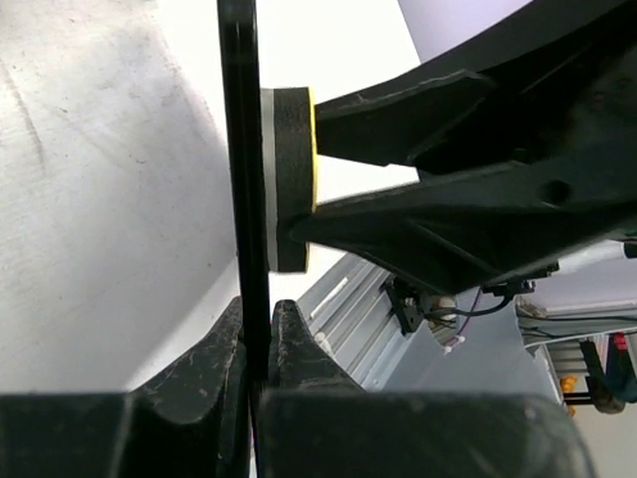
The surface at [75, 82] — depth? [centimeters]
Somewhere near 30.9 centimeters.
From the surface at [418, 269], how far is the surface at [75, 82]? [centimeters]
Best guess: 25.0 centimeters.
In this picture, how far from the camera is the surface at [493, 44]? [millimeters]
About 168 millimeters from the camera.
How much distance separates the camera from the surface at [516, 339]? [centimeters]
The depth is 85.1 centimeters.
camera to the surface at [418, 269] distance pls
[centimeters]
The depth is 18.8 centimeters.
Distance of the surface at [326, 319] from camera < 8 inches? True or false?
false
